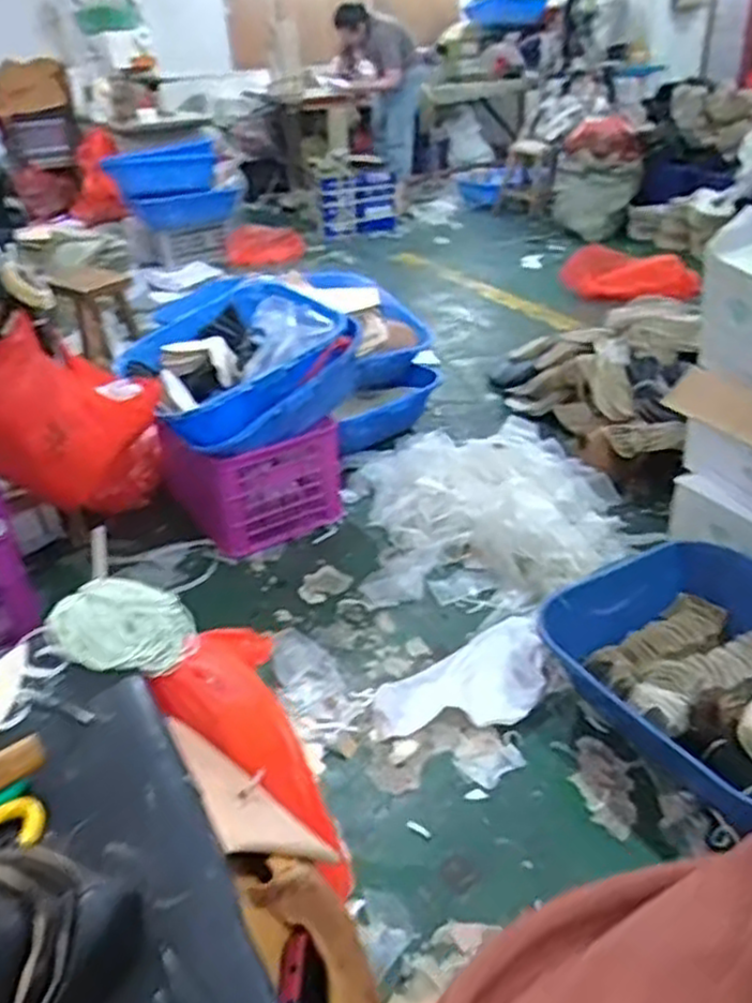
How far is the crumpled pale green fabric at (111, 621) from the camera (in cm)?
65.9
